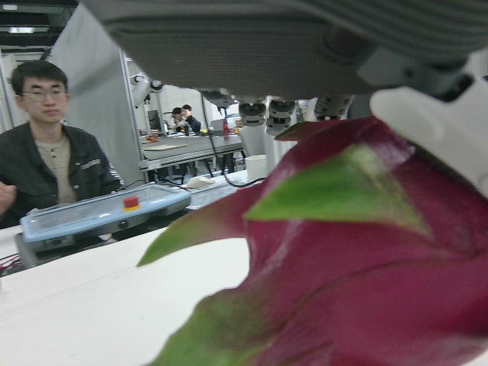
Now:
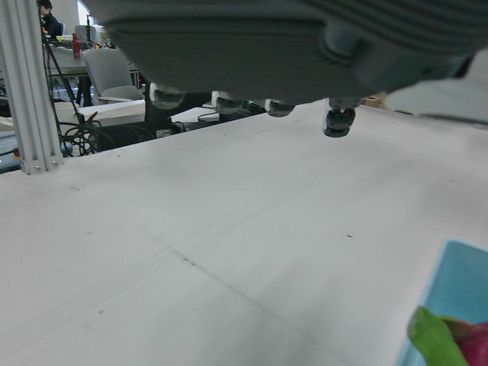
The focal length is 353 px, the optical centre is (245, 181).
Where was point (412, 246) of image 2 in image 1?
out of view
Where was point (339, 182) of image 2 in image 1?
out of view
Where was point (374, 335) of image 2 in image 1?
out of view
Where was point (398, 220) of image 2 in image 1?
out of view
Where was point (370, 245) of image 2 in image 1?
out of view
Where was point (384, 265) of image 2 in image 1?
out of view
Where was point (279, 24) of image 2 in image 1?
moved
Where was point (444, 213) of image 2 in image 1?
out of view
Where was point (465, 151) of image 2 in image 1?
out of view
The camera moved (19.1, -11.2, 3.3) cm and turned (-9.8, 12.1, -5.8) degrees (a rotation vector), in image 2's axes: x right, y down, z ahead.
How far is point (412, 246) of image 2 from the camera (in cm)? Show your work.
In image 1: out of view, so can't triangulate
Estimated depth ≈ 52.9 cm
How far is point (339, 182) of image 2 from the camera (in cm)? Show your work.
In image 1: out of view, so can't triangulate
Estimated depth ≈ 74.8 cm
